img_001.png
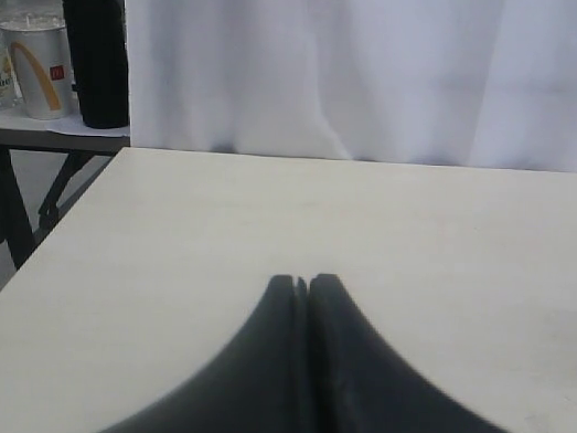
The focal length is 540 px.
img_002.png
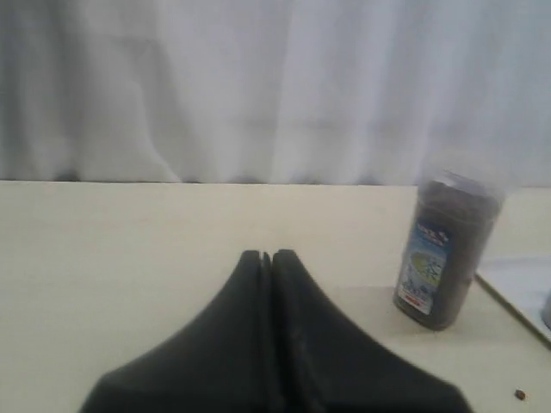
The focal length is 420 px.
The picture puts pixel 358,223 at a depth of 63 cm.
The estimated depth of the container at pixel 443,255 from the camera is 40 cm.
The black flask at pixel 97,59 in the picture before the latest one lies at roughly 87 cm from the camera.
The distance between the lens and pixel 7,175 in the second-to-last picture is 98 cm.
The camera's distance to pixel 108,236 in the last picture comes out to 53 cm.
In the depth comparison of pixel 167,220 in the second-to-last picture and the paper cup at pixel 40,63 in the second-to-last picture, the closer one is pixel 167,220 in the second-to-last picture.
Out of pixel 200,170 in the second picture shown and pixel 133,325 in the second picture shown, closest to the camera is pixel 133,325 in the second picture shown.
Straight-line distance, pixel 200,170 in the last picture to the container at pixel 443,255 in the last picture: 41 cm.
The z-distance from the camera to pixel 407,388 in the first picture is 7 cm.
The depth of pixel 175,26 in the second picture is 58 cm.
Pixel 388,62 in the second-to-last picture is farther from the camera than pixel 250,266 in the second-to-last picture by 14 cm.
